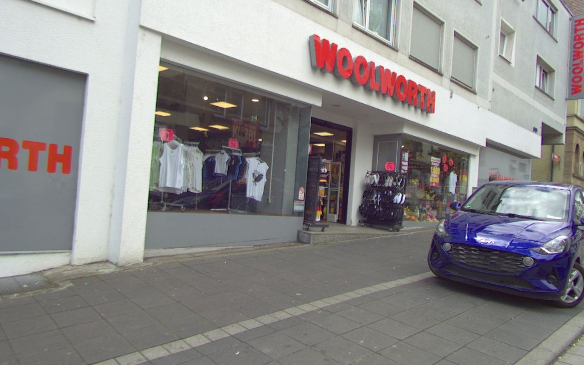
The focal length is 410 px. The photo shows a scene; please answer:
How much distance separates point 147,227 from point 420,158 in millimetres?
11959

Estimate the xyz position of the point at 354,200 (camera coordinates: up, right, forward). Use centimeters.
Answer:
(-46, 168, 1139)

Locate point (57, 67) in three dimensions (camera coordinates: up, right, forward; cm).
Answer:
(152, -322, 544)

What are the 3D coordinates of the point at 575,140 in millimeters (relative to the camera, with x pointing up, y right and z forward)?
(2219, 15533, 23865)

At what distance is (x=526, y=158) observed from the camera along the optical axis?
18.2 meters

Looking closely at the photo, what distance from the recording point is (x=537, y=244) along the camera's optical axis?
5077mm

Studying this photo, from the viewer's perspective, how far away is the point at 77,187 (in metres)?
5.63

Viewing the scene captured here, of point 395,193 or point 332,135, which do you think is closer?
point 395,193

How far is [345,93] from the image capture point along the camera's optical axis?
9.03m

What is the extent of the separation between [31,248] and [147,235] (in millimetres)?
1560

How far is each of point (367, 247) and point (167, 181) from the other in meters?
4.00

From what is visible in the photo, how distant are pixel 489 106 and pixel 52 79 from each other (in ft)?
44.3

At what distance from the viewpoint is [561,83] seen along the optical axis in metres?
20.3

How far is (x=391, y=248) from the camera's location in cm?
829

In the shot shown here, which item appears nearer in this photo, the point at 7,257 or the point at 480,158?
the point at 7,257

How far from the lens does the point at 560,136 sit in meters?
21.4

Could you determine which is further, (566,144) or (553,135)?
(566,144)

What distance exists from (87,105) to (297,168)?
454 cm

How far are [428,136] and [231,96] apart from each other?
18.7ft

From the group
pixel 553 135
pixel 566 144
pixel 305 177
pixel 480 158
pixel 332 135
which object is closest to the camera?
pixel 305 177

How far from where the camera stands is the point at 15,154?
510 centimetres

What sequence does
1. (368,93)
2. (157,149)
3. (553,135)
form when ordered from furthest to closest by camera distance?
(553,135), (368,93), (157,149)

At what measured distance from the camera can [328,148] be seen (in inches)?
679
